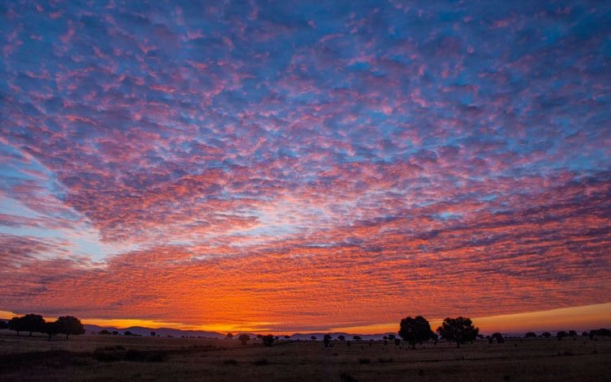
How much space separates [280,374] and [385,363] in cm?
1692

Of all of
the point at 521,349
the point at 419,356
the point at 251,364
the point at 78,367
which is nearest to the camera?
the point at 78,367

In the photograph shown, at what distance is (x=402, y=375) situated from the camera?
34912 mm

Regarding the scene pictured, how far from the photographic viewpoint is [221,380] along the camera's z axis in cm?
3325

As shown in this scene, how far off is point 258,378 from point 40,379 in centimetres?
1688

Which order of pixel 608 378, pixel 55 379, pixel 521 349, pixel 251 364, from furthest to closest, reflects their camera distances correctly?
pixel 521 349 → pixel 251 364 → pixel 55 379 → pixel 608 378

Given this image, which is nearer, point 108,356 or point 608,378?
point 608,378

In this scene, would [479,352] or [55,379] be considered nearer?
[55,379]

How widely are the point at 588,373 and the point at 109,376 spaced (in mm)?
37959

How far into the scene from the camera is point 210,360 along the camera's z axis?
58.0 meters

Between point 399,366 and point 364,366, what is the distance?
13.1 feet

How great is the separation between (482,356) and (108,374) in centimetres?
4896

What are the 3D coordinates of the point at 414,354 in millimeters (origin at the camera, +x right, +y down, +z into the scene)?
(18810, 28231, 71409)

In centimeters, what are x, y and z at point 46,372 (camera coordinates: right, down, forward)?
(-2336, 1643, 3786)

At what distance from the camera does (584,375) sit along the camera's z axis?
2905 centimetres

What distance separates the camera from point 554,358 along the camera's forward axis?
47.4m

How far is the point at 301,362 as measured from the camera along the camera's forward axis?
53.6m

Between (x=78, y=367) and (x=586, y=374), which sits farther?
(x=78, y=367)

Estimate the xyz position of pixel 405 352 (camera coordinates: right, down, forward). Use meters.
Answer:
(19.14, 30.97, 79.16)

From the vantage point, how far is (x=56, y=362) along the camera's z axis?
44819 millimetres

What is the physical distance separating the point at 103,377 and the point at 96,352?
35.0 metres

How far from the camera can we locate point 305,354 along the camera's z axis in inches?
2904

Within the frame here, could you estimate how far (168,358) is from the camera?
6191cm
